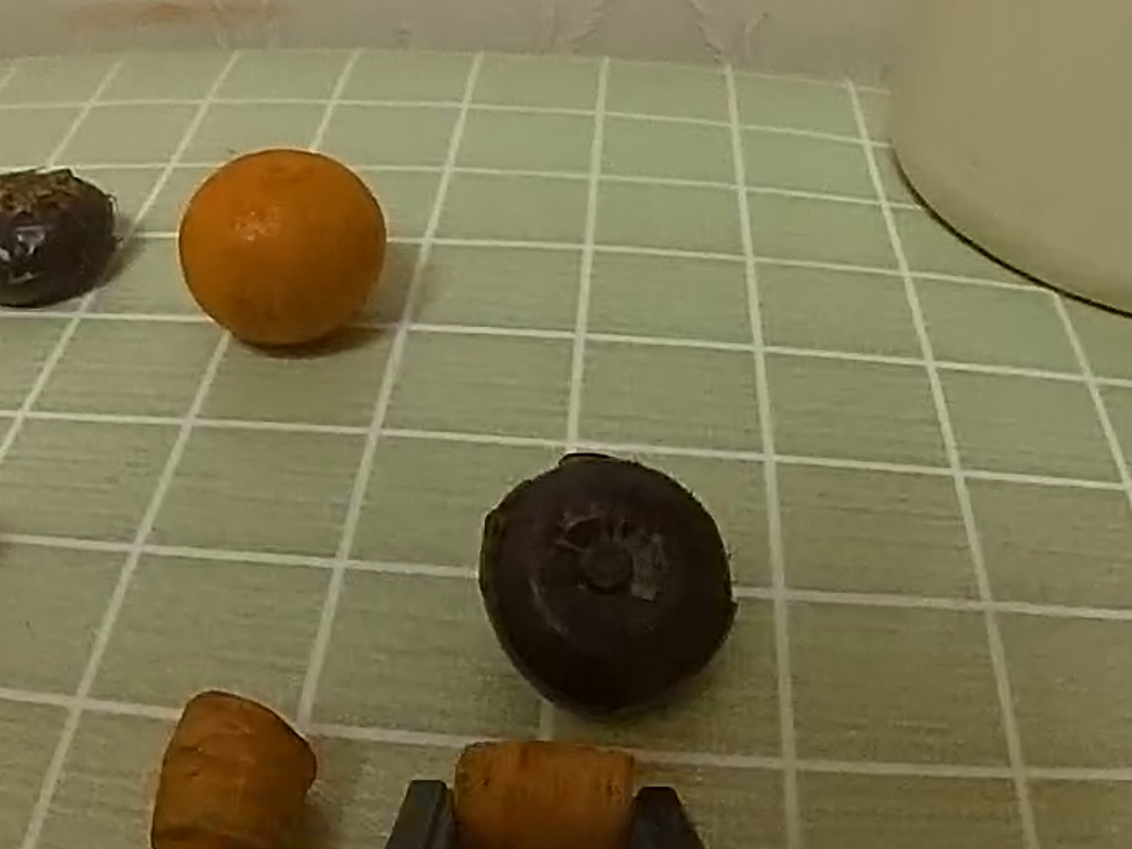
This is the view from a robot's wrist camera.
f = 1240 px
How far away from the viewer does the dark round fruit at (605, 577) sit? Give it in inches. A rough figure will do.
7 inches
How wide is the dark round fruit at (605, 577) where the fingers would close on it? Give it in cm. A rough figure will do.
4 centimeters
